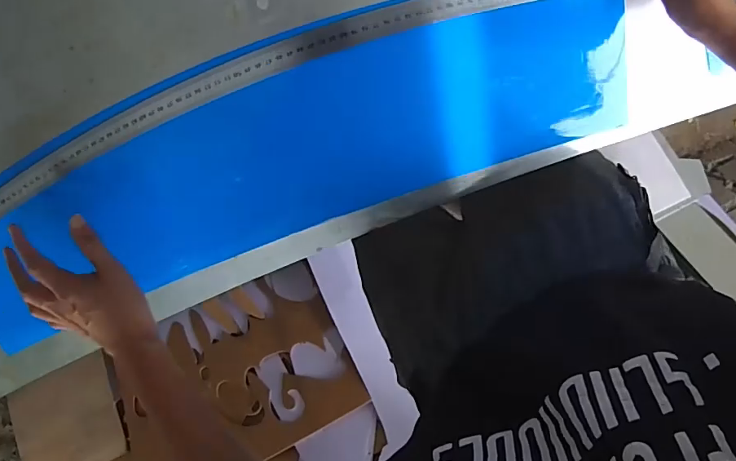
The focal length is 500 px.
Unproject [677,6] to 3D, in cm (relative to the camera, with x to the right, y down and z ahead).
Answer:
(28.0, -22.3, 37.8)

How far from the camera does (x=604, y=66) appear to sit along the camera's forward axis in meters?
0.49

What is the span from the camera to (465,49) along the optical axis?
17.78 inches

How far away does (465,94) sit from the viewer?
47.6 centimetres

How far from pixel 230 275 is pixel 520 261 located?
31.6cm

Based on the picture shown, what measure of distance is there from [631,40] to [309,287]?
102.2 centimetres

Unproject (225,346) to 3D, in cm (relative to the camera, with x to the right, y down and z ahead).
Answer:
(-40.8, 30.7, 132.8)

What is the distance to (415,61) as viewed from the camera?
0.45 metres

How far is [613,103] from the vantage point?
20.23 inches

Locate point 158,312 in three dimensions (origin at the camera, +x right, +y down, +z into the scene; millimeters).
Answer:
(-250, 89, 545)

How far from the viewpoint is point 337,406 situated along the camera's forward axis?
1119mm

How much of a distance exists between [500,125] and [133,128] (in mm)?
373

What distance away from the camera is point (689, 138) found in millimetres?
1485

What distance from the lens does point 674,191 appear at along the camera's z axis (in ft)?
3.76

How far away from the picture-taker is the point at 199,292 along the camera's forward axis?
541mm
